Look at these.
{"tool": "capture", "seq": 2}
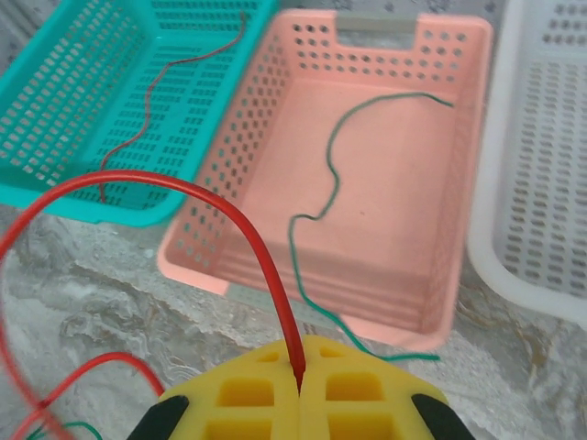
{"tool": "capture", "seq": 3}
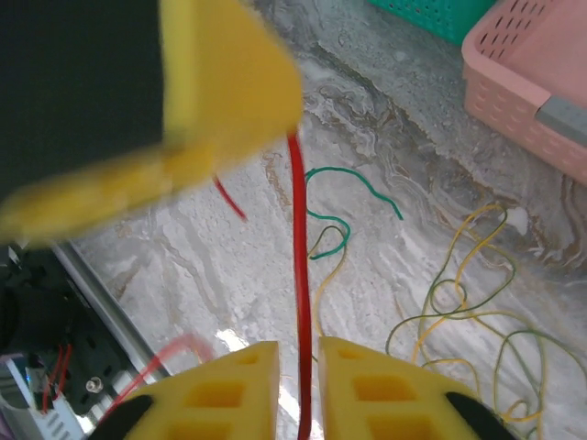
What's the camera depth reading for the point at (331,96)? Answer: Maybe 34.5 centimetres.
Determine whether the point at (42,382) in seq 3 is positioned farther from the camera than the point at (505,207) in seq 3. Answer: yes
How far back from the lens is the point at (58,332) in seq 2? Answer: It's roughly 34.8 centimetres from the lens.
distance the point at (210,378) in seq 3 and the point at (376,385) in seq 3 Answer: Roughly 3.4 centimetres in a straight line.
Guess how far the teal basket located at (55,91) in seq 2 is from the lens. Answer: Roughly 40.5 centimetres.
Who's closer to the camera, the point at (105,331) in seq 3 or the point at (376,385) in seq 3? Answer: The point at (376,385) in seq 3 sits closer.
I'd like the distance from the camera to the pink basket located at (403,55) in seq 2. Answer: Estimated at 36.3 centimetres.
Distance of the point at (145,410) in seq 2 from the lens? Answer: Looks like 30.2 centimetres.
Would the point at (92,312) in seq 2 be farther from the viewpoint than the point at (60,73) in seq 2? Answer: no
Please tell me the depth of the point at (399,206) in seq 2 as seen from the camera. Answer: 33.8 centimetres from the camera.
